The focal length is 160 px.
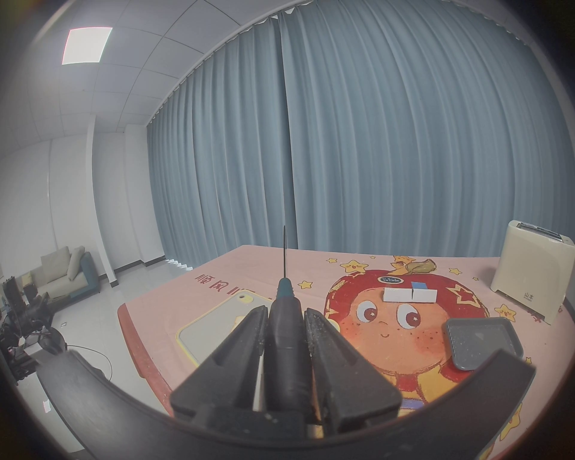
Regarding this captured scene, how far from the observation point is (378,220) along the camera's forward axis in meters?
0.90

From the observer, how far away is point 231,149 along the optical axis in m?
1.29

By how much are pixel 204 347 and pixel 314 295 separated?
0.808 ft

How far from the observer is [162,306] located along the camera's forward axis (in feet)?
1.00

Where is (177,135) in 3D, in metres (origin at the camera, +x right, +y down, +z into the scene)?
(-1.494, -1.292, 1.636)

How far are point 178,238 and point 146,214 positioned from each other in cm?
108.6

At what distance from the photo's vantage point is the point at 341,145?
0.93 meters

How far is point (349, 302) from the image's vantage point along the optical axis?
29.7 cm

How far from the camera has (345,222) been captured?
1.04 metres

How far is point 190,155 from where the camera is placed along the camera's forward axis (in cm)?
157.9

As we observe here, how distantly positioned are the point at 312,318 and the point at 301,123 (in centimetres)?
116.9

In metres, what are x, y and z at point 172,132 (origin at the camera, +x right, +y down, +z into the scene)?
(-1.637, -1.396, 1.677)

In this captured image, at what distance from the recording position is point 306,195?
3.481 feet

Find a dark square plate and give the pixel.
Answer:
(482,342)

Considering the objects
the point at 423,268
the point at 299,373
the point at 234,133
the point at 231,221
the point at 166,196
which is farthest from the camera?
the point at 166,196

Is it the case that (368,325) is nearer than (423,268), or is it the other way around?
(368,325)

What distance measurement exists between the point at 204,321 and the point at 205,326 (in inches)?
0.62

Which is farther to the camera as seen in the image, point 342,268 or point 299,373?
point 342,268
